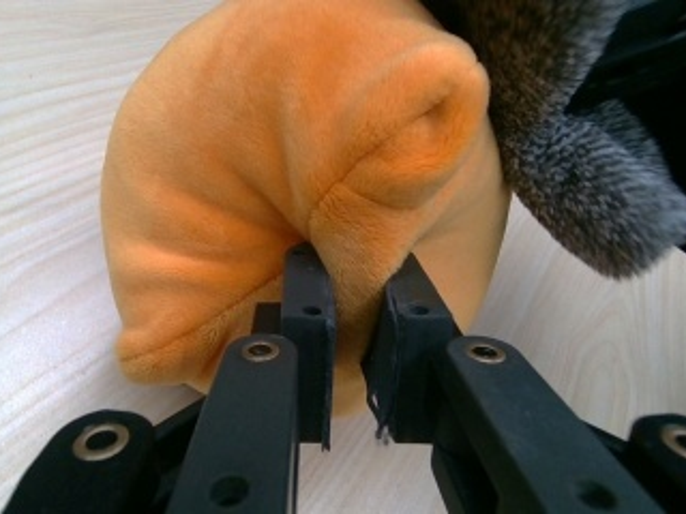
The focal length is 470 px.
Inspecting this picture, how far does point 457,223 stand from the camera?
0.338ft

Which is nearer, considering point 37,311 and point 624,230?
point 624,230

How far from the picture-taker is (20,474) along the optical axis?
12.3cm

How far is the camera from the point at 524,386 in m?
0.066

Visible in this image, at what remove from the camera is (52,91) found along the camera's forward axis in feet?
0.764

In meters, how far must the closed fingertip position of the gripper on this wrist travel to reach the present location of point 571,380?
0.173

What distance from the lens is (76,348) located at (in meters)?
0.152

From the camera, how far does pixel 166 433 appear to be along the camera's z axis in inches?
2.53

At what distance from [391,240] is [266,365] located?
3.3 cm

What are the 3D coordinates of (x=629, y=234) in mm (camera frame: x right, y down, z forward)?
(64, -5, 109)

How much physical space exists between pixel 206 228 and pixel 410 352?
0.157 feet

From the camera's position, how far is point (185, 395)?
6.18 inches

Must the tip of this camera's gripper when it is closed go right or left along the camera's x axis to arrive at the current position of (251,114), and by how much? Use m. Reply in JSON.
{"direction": "left", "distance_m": 0.018}

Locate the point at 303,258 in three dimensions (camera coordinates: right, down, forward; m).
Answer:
(-0.008, 0.000, 0.095)

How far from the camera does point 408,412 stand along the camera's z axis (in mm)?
82

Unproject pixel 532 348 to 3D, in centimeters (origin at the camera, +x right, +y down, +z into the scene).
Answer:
(9.4, 4.6, 24.0)

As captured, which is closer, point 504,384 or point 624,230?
point 504,384

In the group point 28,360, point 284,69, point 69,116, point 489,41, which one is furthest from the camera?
point 69,116

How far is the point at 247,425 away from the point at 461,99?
0.057m

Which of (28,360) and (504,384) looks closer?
(504,384)

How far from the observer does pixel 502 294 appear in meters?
0.261

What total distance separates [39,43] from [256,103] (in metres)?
0.242

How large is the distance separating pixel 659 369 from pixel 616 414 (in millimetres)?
58

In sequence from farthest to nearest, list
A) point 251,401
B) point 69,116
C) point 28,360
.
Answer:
point 69,116 → point 28,360 → point 251,401

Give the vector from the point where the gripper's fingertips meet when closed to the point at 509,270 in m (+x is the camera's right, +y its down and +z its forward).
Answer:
(0.095, 0.001, 0.163)

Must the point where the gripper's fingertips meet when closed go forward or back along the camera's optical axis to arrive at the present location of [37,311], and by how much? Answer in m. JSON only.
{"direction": "forward", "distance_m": 0.041}

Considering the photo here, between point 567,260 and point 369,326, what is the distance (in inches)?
10.06
